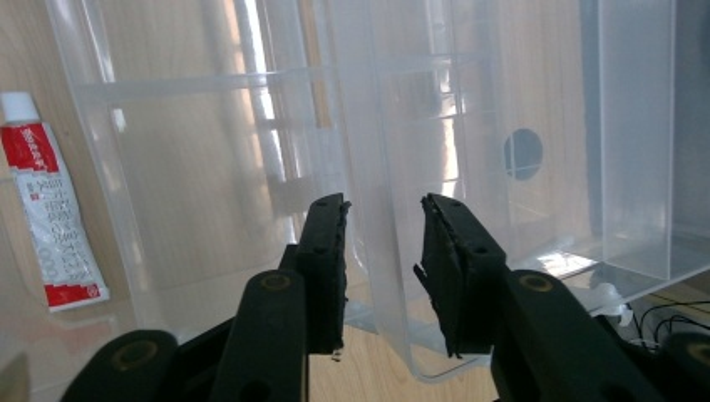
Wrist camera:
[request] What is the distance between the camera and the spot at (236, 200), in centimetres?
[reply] 24.4 centimetres, roughly.
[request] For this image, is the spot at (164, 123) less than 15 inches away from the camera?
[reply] yes
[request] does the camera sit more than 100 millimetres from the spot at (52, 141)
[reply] yes
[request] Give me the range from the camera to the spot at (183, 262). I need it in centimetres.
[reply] Approximately 23.8 centimetres.
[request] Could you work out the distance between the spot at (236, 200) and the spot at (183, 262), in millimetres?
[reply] 53 millimetres or so.
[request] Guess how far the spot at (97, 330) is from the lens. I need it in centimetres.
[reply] Looks like 22.3 centimetres.
